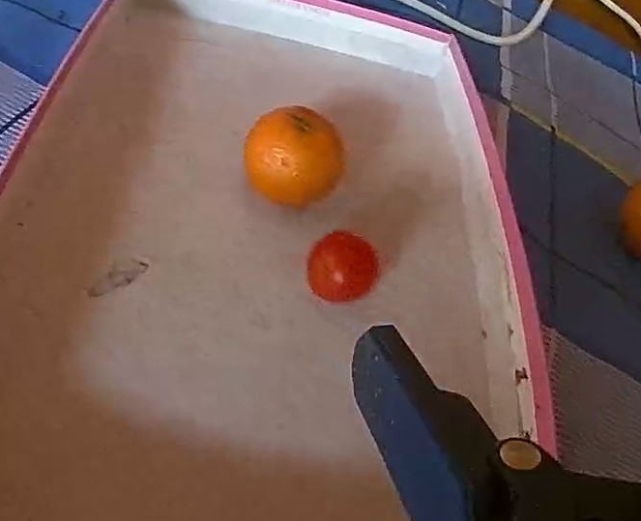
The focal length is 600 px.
<question>which one is more distant pixel 460,77 or pixel 556,418</question>
<answer>Pixel 460,77.</answer>
<question>Tell me how far into the scene pixel 122,381 sits, measured from the camera. A rough figure will do.</question>
<answer>18 cm.</answer>
<question>please estimate depth for pixel 547,76
A rough figure will do.</question>
<answer>41 cm.</answer>
<question>At what distance from the camera does pixel 286,268 appear? A rough figure will do.</question>
<answer>22 cm.</answer>
<question>Need the closer of pixel 556,346 and pixel 466,518 to the camera.</question>
<answer>Pixel 466,518.</answer>
<question>How far do you reckon pixel 460,77 is from pixel 286,268? A rough figure will do.</question>
<answer>15 cm.</answer>
